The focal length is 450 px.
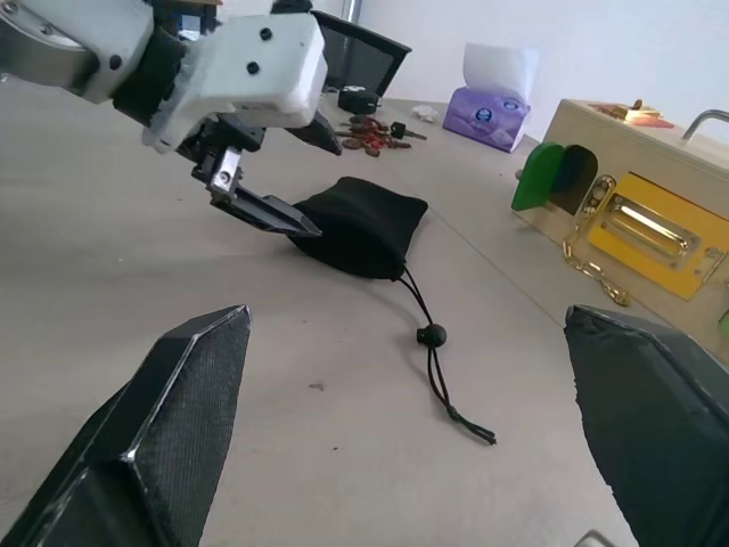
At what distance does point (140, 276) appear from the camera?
281mm

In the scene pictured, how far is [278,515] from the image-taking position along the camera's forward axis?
0.613 ft

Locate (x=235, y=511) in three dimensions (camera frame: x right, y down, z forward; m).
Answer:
(-0.051, 0.098, 0.184)

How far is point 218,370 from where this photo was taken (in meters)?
0.08

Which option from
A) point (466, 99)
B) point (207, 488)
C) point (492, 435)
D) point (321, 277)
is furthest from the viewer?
point (466, 99)

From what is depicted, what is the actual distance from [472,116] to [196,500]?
2.178 ft

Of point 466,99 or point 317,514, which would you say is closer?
point 317,514

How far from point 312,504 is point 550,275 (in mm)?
289

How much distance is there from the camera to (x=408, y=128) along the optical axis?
0.65 meters

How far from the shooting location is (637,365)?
7.4 centimetres

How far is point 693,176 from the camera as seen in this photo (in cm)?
32.7

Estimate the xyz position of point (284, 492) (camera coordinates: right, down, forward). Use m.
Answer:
(-0.032, 0.095, 0.195)

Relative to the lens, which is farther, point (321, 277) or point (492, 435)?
point (321, 277)

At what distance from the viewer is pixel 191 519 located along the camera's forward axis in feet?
0.23

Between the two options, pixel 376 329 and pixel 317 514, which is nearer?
pixel 317 514

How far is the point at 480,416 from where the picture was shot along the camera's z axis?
0.25 meters

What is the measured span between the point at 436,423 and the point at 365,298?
102 mm

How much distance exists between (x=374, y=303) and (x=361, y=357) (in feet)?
0.17

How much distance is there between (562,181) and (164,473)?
0.43 m

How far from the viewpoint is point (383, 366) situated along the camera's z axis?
267mm

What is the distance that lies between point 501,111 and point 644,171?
1.029 feet

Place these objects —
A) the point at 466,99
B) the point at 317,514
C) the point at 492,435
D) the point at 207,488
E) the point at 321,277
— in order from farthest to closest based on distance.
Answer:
the point at 466,99 → the point at 321,277 → the point at 492,435 → the point at 317,514 → the point at 207,488

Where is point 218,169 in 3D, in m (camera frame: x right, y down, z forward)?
(-0.077, -0.058, 0.247)
